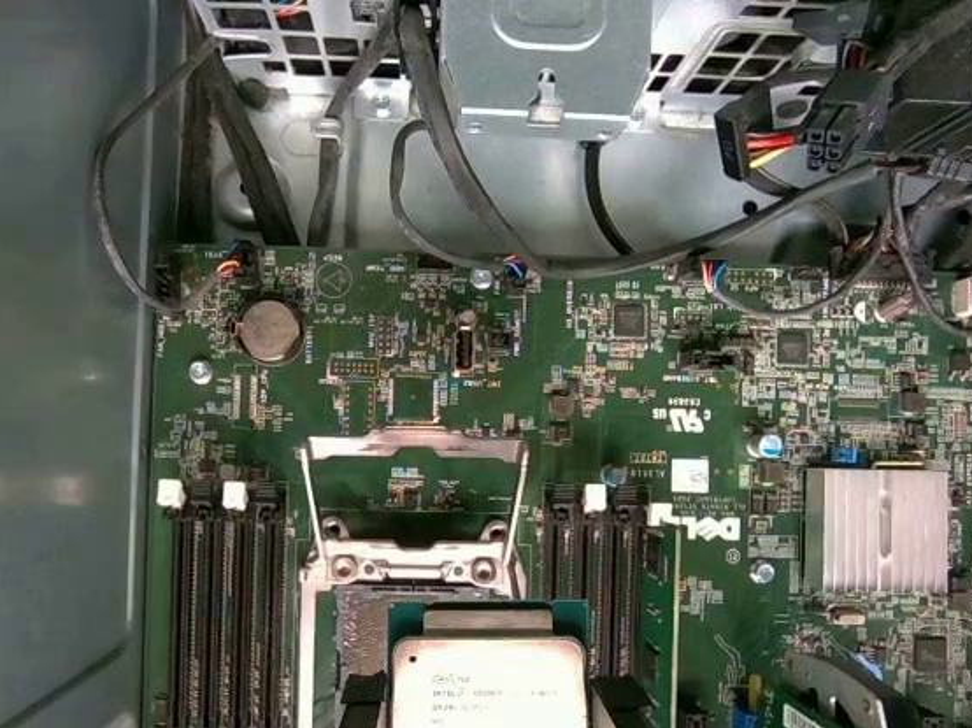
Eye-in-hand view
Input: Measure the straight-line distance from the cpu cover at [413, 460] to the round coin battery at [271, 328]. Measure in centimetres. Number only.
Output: 6
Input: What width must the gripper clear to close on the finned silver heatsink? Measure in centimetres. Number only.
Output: 5
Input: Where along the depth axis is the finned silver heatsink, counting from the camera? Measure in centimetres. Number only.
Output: 23
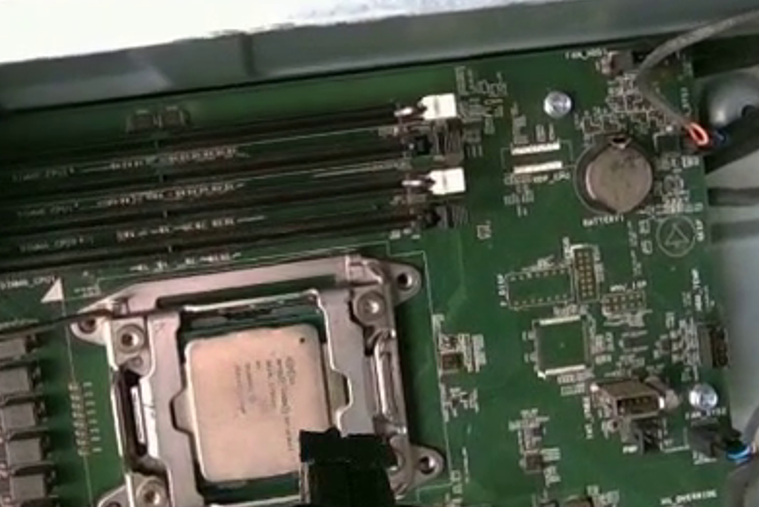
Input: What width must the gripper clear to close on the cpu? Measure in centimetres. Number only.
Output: 4
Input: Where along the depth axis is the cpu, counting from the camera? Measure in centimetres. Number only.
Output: 22
